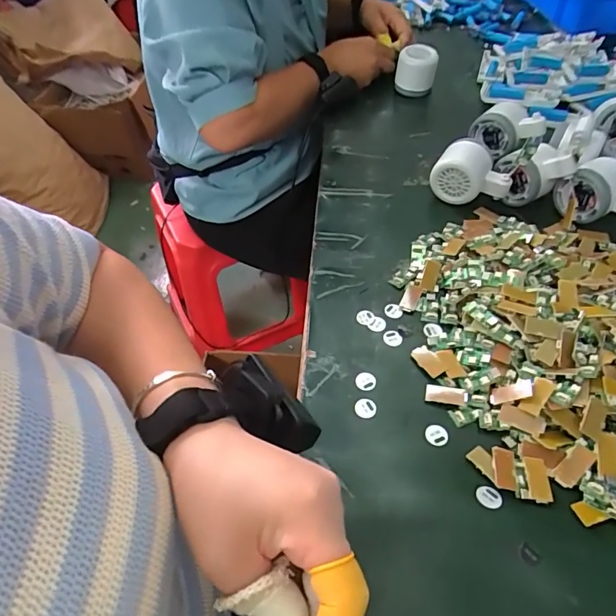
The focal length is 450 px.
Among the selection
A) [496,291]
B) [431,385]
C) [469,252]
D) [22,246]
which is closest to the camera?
[22,246]

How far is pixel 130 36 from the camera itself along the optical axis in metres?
1.995

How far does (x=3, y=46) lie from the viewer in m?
1.722

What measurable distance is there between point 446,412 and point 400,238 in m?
0.208

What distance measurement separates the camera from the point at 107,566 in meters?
0.183

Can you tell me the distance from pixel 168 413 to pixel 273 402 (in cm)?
6.5

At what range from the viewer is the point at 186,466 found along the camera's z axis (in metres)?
0.230

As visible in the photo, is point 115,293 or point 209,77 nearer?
point 115,293

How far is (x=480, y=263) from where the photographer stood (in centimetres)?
44.9

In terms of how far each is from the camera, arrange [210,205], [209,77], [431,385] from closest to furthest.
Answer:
[431,385]
[209,77]
[210,205]

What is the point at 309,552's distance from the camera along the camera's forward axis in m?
0.194

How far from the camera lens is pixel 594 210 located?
1.648 feet

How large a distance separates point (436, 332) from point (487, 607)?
211mm

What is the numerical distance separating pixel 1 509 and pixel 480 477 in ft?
0.953

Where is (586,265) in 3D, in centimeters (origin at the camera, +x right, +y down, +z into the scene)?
(27.2, -4.1, 44.3)

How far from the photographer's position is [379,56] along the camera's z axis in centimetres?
71.7

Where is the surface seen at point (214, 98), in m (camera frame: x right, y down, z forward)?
(-0.120, -0.269, 0.582)

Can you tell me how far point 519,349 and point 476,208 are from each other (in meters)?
0.215

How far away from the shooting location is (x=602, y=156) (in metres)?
0.527

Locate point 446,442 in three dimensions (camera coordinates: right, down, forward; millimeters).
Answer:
(107, 103, 348)

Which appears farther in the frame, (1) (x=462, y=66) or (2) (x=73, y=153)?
(2) (x=73, y=153)

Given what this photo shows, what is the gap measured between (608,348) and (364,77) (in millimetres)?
563
